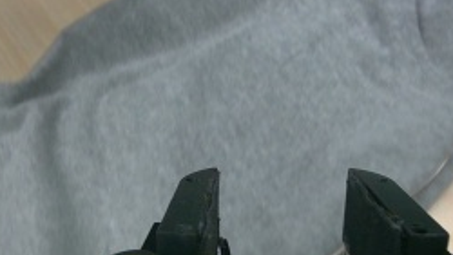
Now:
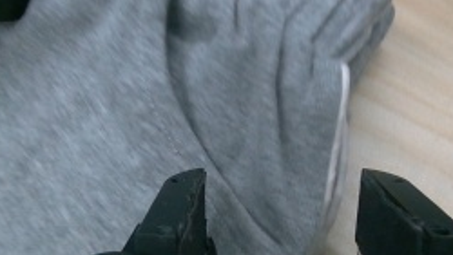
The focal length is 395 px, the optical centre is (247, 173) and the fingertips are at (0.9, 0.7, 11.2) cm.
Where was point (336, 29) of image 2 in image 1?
out of view
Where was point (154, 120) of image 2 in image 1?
[402, 30]
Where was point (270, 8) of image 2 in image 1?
out of view
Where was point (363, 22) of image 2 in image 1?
out of view
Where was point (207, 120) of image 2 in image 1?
[433, 37]
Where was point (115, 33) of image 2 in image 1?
out of view
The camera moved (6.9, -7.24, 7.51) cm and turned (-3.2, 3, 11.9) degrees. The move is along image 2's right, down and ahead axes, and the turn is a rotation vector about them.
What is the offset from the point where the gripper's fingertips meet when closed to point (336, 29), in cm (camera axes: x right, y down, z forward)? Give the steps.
Same point in image 1: out of view, so can't triangulate
Depth ≈ 9.8 cm
Right of the camera = (x − centre x) × depth / focal length = (336 − 247) × 9.8 / 395 = 2.2 cm
Down from the camera = (y − centre y) × depth / focal length = (29 − 173) × 9.8 / 395 = -3.6 cm
From the fingertips = (right, down, depth) − fingertips = (2.2, -3.6, 9.8) − (0.9, 0.7, 11.2) = (1.3, -4.3, -1.4) cm
Would closing now pinch that exact spot? no
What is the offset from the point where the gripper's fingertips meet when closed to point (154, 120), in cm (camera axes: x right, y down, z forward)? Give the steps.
Same point in image 1: (402, 30)
Lens distortion: small
Without the rotation = (402, 30) rotated by (3.2, -3, -11.9) degrees = (347, -20)
Parallax in x = 347 − 154 = 193 px
Pixels from centre = 347 − 247 = 100 px
Depth = (focal length × move right − pixels from centre × move ahead) / parallax = (395 × 6.9 − 100 × 7.51) / 193 = (2725.5 − 751) / 193 = 1974.5 / 193 = 10.2 cm
Right of the camera = (x − centre x) × depth / focal length = (154 − 247) × 10.2 / 395 = -2.4 cm
Down from the camera = (y − centre y) × depth / focal length = (120 − 173) × 10.2 / 395 = -1.4 cm
From the fingertips = (right, down, depth) − fingertips = (-2.4, -1.4, 10.2) − (0.9, 0.7, 11.2) = (-3.3, -2.1, -1.0) cm
Would closing now pinch that exact spot? no
